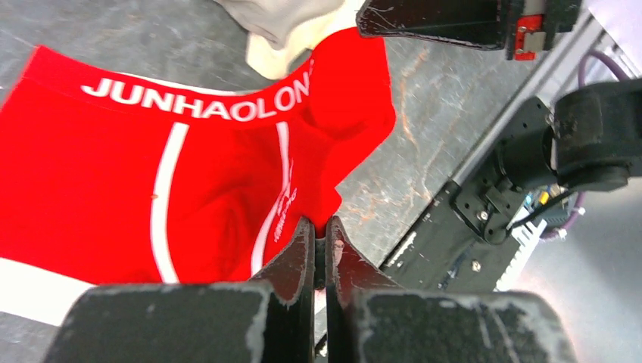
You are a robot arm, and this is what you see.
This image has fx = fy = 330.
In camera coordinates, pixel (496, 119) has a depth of 398 millimeters.
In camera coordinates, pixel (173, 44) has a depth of 295 millimeters.
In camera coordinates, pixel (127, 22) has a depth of 287 millimeters.
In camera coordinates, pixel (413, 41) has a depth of 379 millimeters.
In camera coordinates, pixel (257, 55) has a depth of 292 millimeters.
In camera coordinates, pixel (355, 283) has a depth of 76 millimeters.
